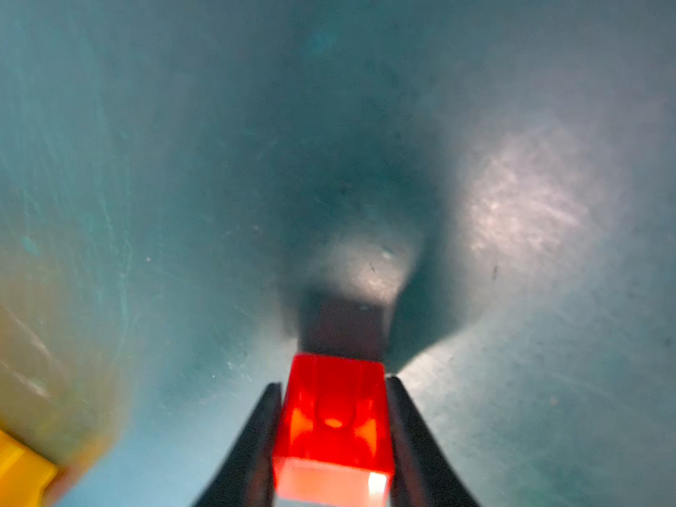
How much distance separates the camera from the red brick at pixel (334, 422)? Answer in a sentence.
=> The camera is separated from the red brick at pixel (334, 422) by 7.6 centimetres.
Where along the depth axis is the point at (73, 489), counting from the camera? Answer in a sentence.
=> In this image, the depth of the point at (73, 489) is roughly 23.0 centimetres.
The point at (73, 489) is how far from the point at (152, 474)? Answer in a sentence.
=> The distance from the point at (152, 474) to the point at (73, 489) is 11.5 centimetres.
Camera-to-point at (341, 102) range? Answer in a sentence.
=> The camera sees the point at (341, 102) at a depth of 6.3 centimetres.
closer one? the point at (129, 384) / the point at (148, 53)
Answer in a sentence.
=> Of the point at (129, 384) and the point at (148, 53), nearest the camera position is the point at (148, 53).
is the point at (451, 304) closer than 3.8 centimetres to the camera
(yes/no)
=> no
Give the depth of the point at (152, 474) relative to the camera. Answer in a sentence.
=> The point at (152, 474) sits 18.5 centimetres from the camera.
